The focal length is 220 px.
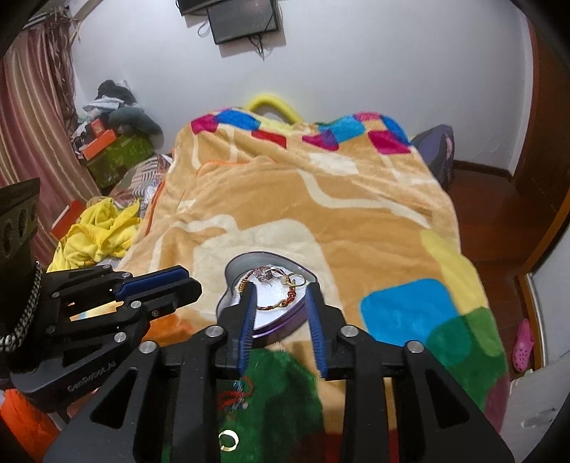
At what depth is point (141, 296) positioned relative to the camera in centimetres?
11.1

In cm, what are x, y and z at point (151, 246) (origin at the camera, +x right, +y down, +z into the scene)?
(-20.7, 1.8, 31.9)

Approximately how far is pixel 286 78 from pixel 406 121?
826 mm

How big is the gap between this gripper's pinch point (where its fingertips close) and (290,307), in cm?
6.2

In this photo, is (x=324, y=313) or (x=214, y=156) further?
(x=214, y=156)

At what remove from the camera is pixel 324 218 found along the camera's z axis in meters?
0.288

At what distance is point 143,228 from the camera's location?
52.7 cm

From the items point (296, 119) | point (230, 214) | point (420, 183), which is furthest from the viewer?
point (296, 119)

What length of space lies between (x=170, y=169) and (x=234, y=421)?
67.6 cm

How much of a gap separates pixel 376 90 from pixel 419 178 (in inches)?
38.86

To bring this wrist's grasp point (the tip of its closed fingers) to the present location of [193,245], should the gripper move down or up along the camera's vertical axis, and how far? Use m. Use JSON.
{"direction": "up", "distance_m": 0.023}

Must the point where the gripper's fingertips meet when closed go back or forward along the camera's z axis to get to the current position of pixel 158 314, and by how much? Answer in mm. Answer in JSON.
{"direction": "back", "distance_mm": 19}

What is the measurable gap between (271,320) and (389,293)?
121 millimetres

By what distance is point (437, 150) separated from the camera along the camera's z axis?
3.162 ft

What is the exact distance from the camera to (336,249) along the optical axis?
0.830 ft

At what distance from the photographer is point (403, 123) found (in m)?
1.142

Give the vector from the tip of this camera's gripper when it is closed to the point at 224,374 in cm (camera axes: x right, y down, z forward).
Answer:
(-2.0, 1.2, -6.5)

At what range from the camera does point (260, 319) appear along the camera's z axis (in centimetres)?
18.3

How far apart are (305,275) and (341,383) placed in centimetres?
10.8

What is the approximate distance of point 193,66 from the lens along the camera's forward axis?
3.511ft

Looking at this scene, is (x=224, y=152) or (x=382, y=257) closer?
(x=382, y=257)

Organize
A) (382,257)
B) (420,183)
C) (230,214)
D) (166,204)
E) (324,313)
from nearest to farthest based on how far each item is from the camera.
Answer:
1. (324,313)
2. (382,257)
3. (230,214)
4. (420,183)
5. (166,204)

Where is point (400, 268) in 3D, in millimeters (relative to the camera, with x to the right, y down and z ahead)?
(135, 35, 214)

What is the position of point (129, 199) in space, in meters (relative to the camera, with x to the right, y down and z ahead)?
(-0.729, -0.177, 0.890)

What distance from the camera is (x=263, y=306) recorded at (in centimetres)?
20.1

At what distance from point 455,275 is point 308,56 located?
1.348 metres

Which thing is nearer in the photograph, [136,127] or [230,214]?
[230,214]
